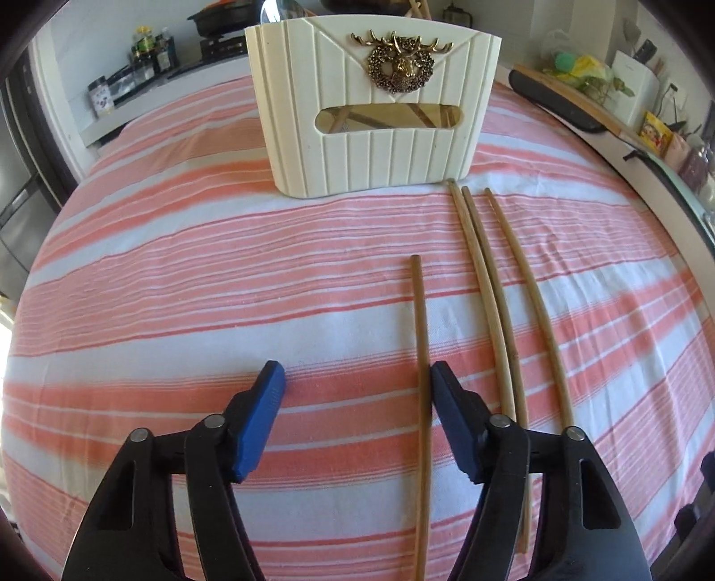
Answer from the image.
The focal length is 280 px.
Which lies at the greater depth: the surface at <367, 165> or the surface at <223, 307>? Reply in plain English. The surface at <367, 165> is the farther one.
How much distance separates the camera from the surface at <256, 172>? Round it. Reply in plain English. 8 inches from the camera.
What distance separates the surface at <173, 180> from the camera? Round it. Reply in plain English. Close to 8 inches.
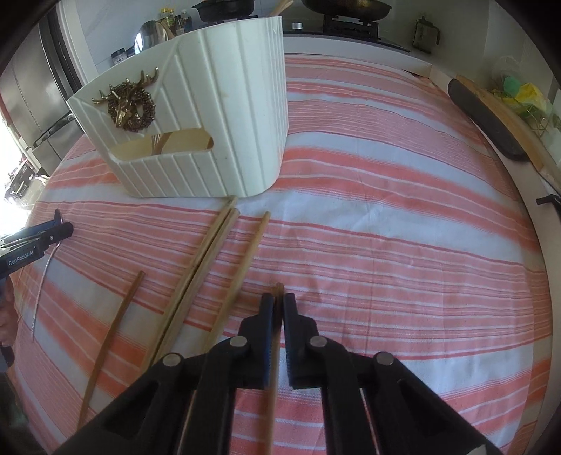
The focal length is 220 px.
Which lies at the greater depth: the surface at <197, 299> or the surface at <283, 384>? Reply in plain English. The surface at <197, 299> is the farther one.
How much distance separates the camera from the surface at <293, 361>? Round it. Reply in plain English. 3 inches from the camera.
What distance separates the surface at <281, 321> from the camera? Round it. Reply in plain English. Close to 5 inches.
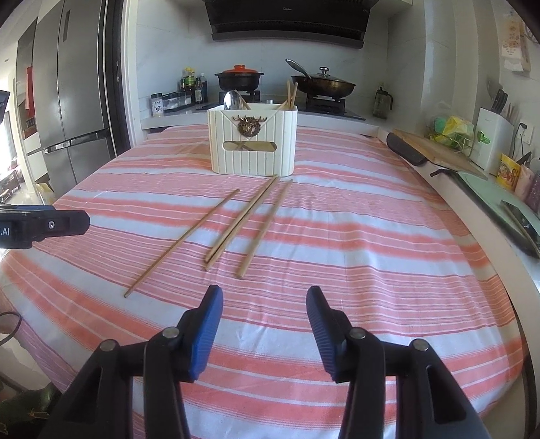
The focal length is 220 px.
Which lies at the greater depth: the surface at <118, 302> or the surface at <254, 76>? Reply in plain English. The surface at <254, 76> is the farther one.
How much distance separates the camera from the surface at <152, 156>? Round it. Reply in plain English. 20 inches from the camera.
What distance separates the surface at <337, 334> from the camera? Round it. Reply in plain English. Close to 3 inches.
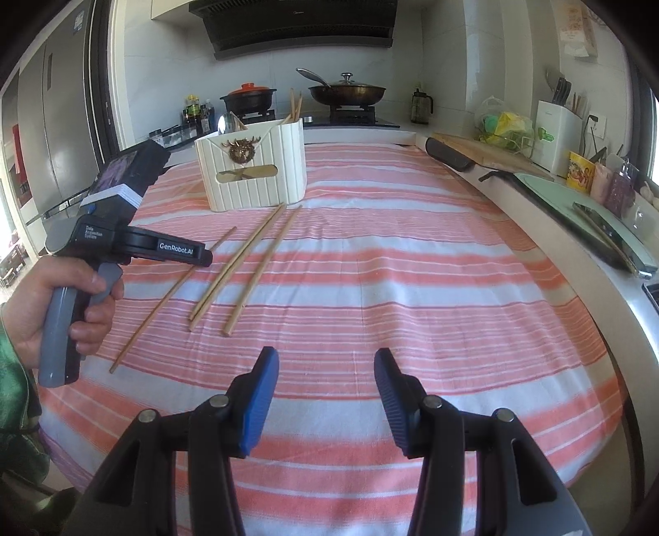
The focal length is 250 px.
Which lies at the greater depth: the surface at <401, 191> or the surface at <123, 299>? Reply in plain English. The surface at <401, 191> is the farther one.
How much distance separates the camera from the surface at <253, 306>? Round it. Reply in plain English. 8 inches from the camera.
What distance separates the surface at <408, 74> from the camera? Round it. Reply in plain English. Close to 37 inches.
